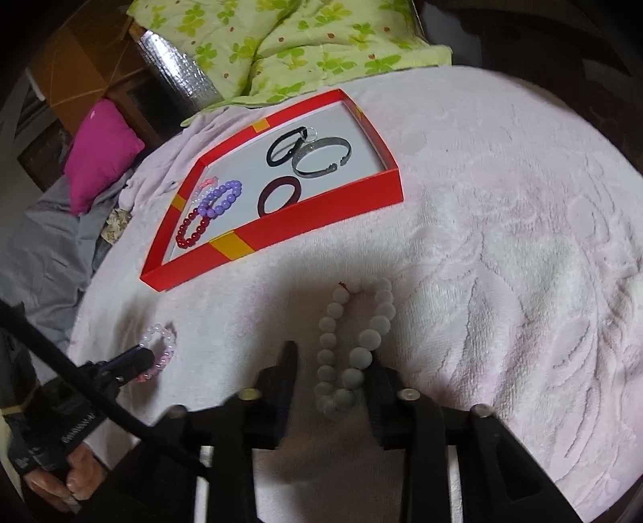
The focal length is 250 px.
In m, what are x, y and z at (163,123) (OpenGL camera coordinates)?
(-0.668, 0.658, -0.688)

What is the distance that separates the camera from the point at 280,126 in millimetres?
323

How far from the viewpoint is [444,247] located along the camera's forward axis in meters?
0.138

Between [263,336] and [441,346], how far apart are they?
0.106m

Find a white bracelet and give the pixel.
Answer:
(354,342)

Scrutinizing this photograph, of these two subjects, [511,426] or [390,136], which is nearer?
[511,426]

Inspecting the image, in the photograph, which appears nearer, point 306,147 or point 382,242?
point 382,242

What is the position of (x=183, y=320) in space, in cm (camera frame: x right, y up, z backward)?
(-12.8, -3.3, -19.3)

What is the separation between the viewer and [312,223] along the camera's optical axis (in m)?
0.177

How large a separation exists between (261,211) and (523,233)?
0.693 ft

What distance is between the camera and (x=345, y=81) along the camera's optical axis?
42.4cm

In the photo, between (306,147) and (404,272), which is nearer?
(404,272)

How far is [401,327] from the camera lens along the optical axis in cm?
12.4

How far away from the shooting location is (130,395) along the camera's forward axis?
0.581 ft

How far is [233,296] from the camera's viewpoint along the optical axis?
7.14 inches

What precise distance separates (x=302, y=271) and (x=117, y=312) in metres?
0.307

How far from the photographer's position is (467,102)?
226 mm

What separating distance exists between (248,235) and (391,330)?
0.123 meters
